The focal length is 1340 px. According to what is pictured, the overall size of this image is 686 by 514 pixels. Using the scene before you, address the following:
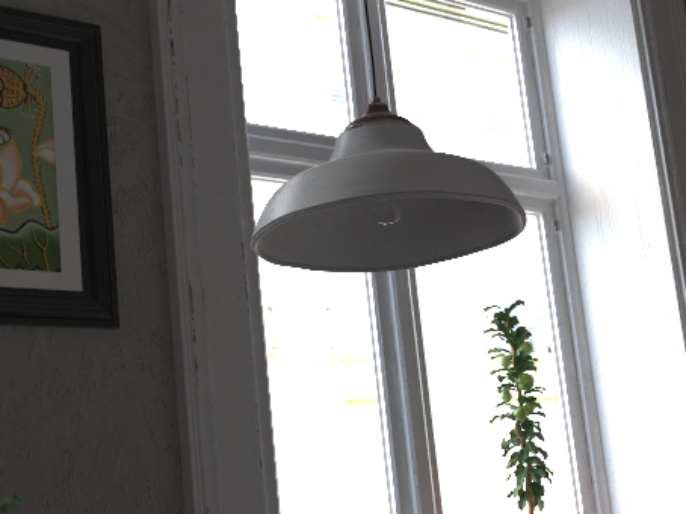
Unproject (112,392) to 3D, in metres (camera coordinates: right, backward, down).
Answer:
(-0.42, -2.60, 0.25)

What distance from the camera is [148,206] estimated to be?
275 centimetres

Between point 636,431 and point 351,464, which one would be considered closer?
point 636,431

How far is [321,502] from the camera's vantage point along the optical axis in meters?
7.54

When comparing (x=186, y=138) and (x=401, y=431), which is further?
(x=401, y=431)

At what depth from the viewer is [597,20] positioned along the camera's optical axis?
13.0 feet

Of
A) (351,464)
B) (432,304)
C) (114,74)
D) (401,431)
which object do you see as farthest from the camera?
(432,304)

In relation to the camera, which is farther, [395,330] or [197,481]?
[395,330]

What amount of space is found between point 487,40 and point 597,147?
18.2 ft

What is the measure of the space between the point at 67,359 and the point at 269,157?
1.02m

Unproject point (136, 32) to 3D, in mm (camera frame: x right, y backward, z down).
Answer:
(-414, -2846, -458)

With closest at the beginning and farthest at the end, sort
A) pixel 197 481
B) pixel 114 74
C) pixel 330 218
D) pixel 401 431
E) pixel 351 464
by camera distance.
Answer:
pixel 330 218 → pixel 197 481 → pixel 114 74 → pixel 401 431 → pixel 351 464

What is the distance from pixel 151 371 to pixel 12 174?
44 cm

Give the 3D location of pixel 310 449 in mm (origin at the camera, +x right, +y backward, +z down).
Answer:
(-176, -7598, 1079)

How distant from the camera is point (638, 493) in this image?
146 inches

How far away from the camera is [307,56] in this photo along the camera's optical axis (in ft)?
27.4

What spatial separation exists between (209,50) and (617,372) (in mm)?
1590

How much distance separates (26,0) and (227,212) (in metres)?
0.55

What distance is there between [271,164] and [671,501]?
1.42 m

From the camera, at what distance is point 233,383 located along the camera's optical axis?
8.92ft

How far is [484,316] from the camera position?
862cm

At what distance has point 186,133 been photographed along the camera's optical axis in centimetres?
281

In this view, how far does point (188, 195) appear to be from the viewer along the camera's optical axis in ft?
9.11
